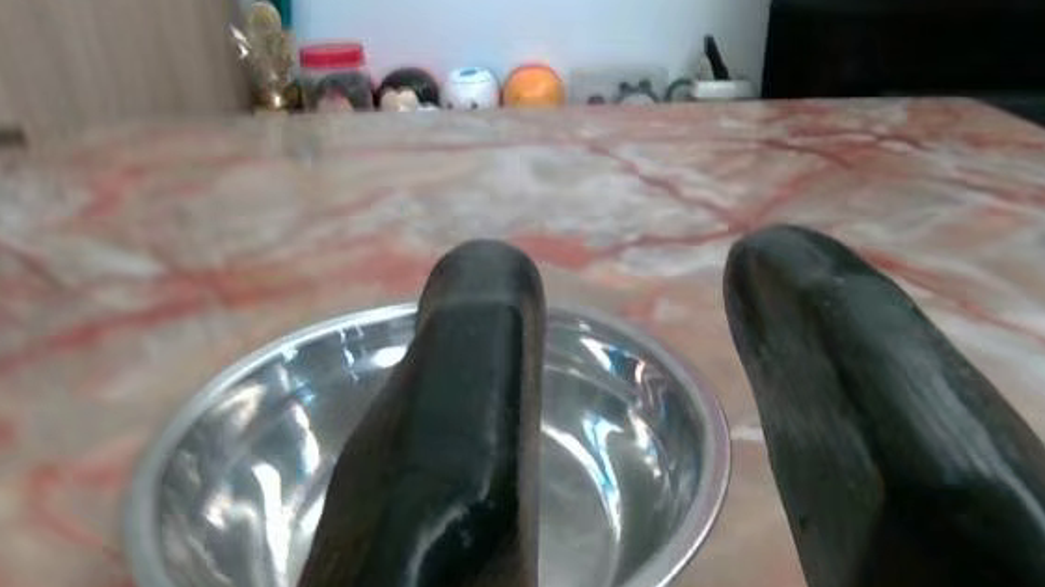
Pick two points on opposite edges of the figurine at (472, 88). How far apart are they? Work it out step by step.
Physical size ≈ 9.0 cm
Edge pixels: (444, 88), (498, 88)
Size in the image = 498 − 444 = 54 px
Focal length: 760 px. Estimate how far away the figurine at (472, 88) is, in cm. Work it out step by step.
Depth = focal length × physical size / size in the image = 760 × 9.0 / 54 = 126.7 cm
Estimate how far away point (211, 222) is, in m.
0.485
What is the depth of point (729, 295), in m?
0.109
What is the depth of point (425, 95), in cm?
126.6
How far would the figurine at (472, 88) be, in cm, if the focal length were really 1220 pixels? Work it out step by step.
Depth = focal length × physical size / size in the image = 1220 × 9.0 / 54 = 203.3 cm
